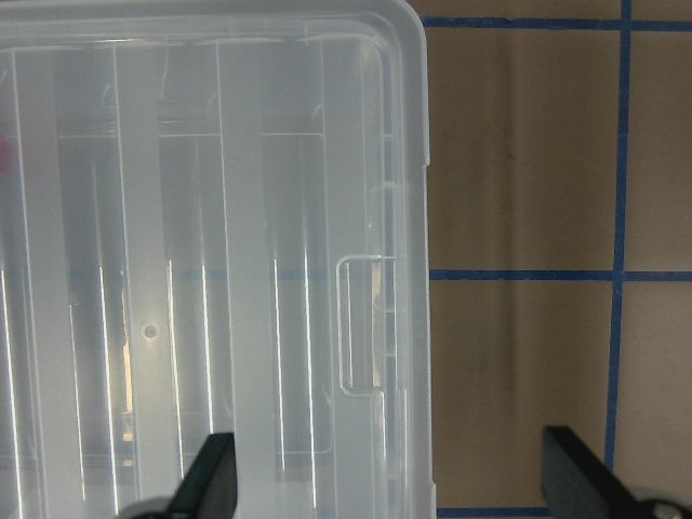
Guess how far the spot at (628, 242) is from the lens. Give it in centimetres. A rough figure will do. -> Looks like 48 centimeters.
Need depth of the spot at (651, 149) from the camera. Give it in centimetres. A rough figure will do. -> The camera is 48 centimeters from the spot at (651, 149).
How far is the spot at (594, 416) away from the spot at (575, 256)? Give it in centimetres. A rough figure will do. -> Straight line: 16 centimeters.
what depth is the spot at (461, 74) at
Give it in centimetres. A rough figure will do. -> The camera is 47 centimeters from the spot at (461, 74).
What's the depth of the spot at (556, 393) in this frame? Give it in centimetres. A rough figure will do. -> Close to 50 centimeters.
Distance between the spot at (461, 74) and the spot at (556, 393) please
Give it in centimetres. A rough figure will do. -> Around 32 centimeters, point to point.
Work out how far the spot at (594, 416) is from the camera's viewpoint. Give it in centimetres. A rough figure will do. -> Close to 50 centimeters.
